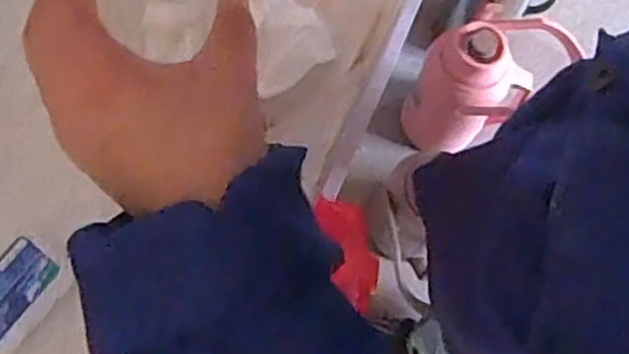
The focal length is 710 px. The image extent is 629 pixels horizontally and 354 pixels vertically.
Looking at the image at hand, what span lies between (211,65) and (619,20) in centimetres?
132.2

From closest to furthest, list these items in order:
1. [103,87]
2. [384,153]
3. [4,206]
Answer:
1. [103,87]
2. [4,206]
3. [384,153]

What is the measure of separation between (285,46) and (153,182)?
9.31 inches

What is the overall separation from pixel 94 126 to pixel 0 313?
231 mm

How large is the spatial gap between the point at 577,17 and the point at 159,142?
1321mm

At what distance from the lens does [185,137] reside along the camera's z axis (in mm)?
297

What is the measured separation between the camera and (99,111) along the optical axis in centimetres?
28.4

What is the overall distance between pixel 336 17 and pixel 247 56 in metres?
0.234

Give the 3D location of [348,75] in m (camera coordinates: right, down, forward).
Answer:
(0.026, -0.078, 0.532)

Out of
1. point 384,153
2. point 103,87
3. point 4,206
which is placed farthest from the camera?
point 384,153

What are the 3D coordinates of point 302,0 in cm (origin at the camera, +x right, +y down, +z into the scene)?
(-1.0, -13.7, 53.5)

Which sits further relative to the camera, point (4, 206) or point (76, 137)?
point (4, 206)

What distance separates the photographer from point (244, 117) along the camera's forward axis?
31.0 cm

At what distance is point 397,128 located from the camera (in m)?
1.408

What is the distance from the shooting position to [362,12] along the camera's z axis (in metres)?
0.542

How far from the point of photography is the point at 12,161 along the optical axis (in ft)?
1.676

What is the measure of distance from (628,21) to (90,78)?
136.7 centimetres

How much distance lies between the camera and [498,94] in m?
1.125

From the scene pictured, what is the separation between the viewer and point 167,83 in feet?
0.964

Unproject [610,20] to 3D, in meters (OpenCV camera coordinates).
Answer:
(0.596, -0.321, 1.427)

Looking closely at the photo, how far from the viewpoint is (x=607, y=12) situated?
4.680ft

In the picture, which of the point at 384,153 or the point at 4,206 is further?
the point at 384,153
